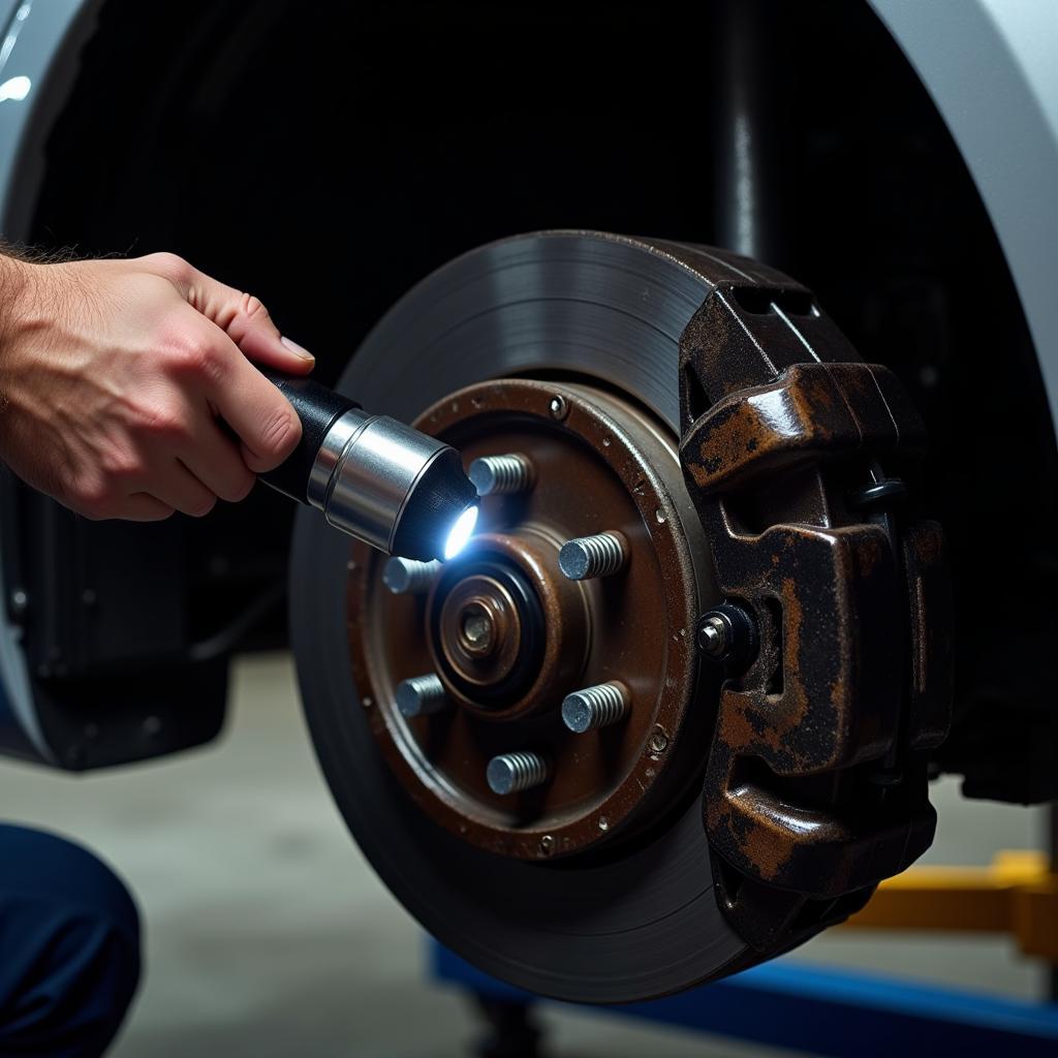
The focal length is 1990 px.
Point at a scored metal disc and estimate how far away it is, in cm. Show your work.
Pixel: (412, 856)
Edges: (502, 243), (529, 988)
Size in pixels = sqrt((529 - 502)^2 + (988 - 243)^2) = 745 px
Physical size: about 32.4 cm
Depth = focal length * physical size / size in pixels = 1990 * 32.4 / 745 = 86.5 cm
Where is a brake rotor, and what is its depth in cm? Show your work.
Pixel: (598, 471)
Edges: (524, 238), (539, 989)
Size in pixels = sqrt((539 - 524)^2 + (989 - 238)^2) = 751 px
Physical size: about 31.8 cm
Depth = focal length * physical size / size in pixels = 1990 * 31.8 / 751 = 84.3 cm
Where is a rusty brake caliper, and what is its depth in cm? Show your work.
Pixel: (812, 608)
Edges: (781, 274), (834, 920)
Size in pixels = sqrt((834 - 781)^2 + (920 - 274)^2) = 648 px
Physical size: about 24.6 cm
Depth = focal length * physical size / size in pixels = 1990 * 24.6 / 648 = 75.5 cm
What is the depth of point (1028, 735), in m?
1.033
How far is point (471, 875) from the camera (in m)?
0.890
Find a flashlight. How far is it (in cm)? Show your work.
Pixel: (376, 476)
Edges: (263, 372), (469, 537)
Size in pixels = sqrt((469 - 263)^2 + (537 - 372)^2) = 264 px
Physical size: about 10.4 cm
Depth = focal length * physical size / size in pixels = 1990 * 10.4 / 264 = 78.4 cm
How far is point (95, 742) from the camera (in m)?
1.121
